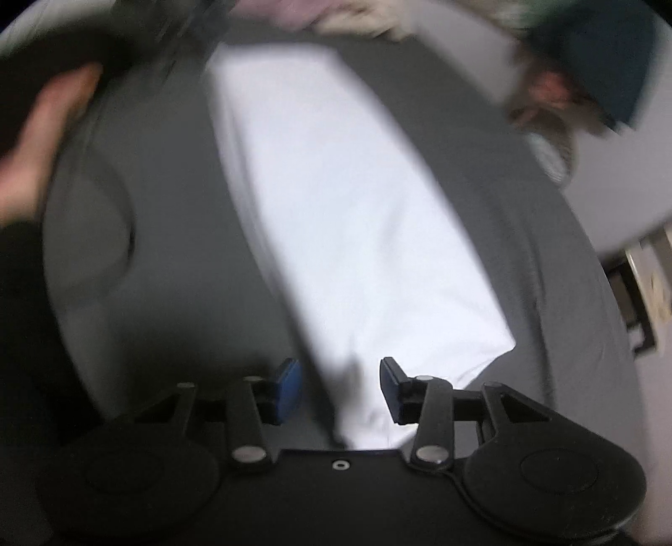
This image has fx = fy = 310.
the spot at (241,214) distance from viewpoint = 24.4 cm.
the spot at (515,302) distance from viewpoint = 32.6 cm.
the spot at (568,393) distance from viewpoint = 31.1 cm.
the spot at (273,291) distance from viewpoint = 23.0 cm.
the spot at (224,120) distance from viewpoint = 27.8 cm.
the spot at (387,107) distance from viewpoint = 39.1 cm.
